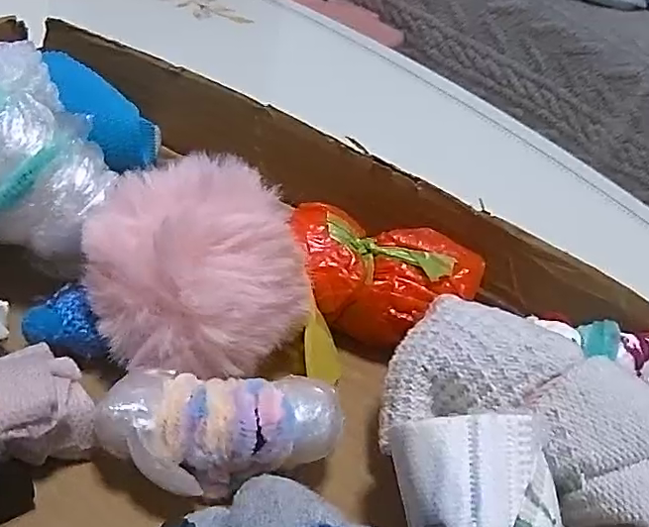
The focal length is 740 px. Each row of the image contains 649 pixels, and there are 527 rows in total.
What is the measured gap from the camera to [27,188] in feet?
0.666

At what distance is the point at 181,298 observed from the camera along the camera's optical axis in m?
0.194

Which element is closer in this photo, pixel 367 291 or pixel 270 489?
pixel 270 489

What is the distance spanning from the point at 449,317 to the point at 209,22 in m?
0.315

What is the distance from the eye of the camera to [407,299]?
0.747ft

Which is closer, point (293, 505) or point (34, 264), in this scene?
point (293, 505)

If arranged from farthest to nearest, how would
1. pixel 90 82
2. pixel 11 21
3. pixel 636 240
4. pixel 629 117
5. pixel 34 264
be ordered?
pixel 629 117 > pixel 636 240 > pixel 11 21 > pixel 90 82 > pixel 34 264

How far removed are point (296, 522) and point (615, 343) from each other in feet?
0.423

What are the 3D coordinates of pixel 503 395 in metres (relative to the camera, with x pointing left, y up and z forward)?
(-0.046, -0.033, 0.182)

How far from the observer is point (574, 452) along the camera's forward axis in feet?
0.545

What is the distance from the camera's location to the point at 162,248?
7.68 inches

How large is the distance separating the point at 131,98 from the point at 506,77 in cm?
90.4

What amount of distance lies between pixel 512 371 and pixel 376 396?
5.5 cm

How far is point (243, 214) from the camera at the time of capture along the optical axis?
201mm

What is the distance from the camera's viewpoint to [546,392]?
0.594 ft

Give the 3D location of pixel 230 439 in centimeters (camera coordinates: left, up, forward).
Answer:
(2.3, -4.2, 17.5)

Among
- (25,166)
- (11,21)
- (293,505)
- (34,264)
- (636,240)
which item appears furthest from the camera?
(636,240)

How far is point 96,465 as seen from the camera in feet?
0.625

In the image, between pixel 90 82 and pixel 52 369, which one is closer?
pixel 52 369

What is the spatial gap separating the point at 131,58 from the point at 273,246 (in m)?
0.134

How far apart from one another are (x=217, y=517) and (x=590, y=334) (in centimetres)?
13.5

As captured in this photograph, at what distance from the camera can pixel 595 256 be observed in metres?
0.331

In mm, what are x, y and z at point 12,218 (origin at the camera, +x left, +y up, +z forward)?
(92, 15, 205)
